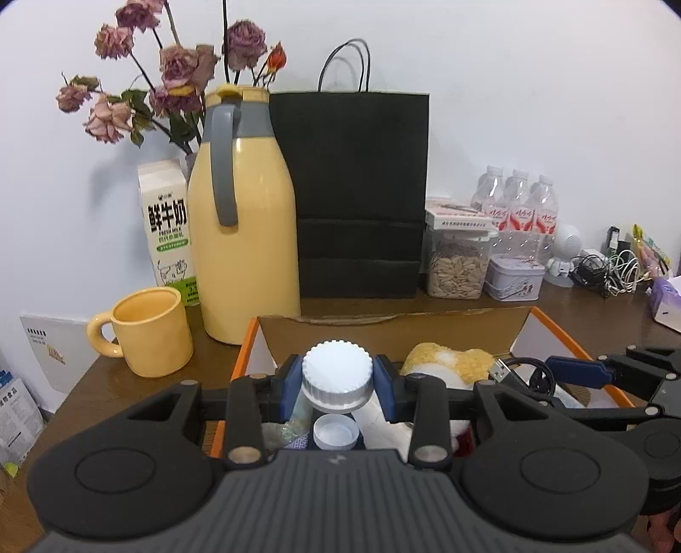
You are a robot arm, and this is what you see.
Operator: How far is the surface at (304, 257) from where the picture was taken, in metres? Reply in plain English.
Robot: The surface at (304, 257) has a depth from the camera of 0.499 m.
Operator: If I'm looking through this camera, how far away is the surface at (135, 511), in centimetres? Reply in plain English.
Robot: The camera is separated from the surface at (135, 511) by 3.6 cm.
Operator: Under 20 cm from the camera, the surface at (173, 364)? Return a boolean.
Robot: False
